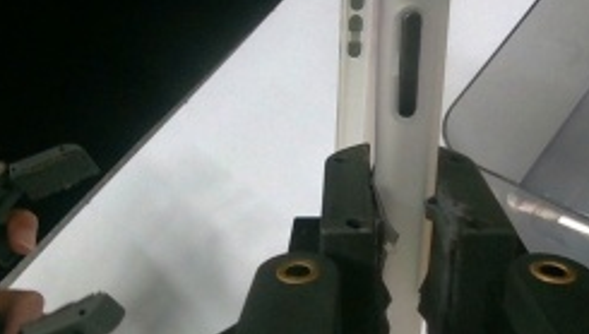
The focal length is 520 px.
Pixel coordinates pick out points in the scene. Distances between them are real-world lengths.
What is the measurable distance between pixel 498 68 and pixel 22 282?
0.432 m

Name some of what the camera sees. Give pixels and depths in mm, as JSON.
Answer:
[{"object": "white strip", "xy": [400, 56], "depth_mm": 77}]

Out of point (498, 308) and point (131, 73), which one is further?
point (131, 73)

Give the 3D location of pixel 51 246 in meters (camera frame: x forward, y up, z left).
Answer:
(0.482, -0.070, 0.213)

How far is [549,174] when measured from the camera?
11.32 inches

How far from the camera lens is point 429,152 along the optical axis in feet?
0.274

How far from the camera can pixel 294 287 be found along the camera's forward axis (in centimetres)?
6.9

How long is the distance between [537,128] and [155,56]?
418mm

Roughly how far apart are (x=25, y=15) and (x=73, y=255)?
0.218 m

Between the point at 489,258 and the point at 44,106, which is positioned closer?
the point at 489,258

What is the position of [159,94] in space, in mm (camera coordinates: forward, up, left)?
(589, 79, 146)

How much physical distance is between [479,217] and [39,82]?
51.4cm

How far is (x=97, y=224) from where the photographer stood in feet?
1.533

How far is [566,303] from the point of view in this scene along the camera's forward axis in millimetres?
62

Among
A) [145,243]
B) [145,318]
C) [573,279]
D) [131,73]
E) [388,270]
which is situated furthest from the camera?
[131,73]

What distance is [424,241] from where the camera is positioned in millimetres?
87

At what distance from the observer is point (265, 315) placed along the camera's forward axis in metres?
0.064

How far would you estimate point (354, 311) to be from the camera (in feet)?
0.260
